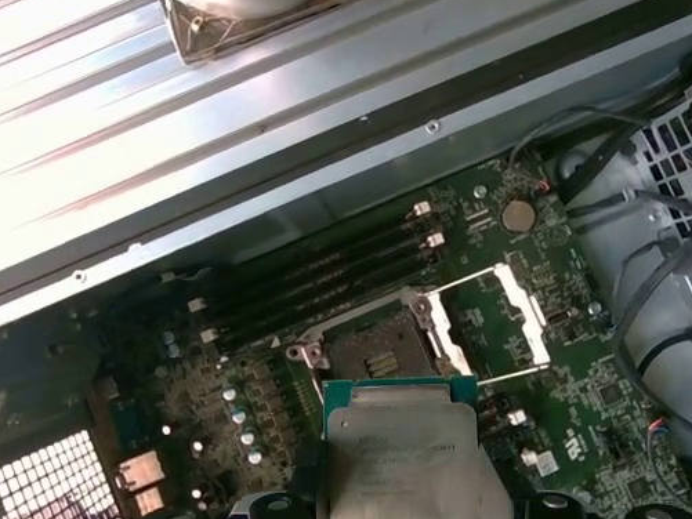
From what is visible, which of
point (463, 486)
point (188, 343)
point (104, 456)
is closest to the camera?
point (463, 486)

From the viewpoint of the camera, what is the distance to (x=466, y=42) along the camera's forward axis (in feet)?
1.19

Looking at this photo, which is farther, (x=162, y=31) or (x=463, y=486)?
(x=162, y=31)

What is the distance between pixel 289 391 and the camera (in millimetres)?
340

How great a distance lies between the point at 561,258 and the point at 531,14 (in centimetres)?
17.0

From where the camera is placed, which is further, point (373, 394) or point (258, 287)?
point (258, 287)

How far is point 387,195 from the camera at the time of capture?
335 millimetres

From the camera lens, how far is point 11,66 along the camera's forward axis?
0.39 metres

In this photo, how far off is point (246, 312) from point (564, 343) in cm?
19.7

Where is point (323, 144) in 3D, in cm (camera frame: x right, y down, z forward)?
(-0.8, -4.1, 19.7)

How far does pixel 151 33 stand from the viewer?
386mm

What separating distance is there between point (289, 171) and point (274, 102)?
19.5 cm

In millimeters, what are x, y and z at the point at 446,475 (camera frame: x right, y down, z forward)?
(28, 60, 152)

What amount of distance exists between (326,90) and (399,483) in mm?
283

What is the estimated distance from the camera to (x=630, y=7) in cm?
19.2

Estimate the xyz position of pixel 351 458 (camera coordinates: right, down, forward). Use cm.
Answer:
(0.2, 5.6, 15.5)

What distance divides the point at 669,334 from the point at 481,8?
24.8 centimetres

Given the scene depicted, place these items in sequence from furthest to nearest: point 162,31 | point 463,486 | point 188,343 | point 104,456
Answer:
point 162,31, point 188,343, point 104,456, point 463,486

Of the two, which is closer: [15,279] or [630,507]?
[15,279]

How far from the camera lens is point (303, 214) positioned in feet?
0.94

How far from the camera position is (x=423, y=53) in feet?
1.20

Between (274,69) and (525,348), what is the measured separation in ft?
0.81

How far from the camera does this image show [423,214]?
331 mm
